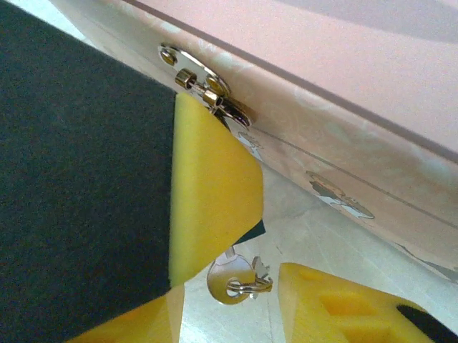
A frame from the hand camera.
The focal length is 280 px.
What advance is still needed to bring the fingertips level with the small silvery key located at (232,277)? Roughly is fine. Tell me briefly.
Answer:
About 1 centimeter along the axis.
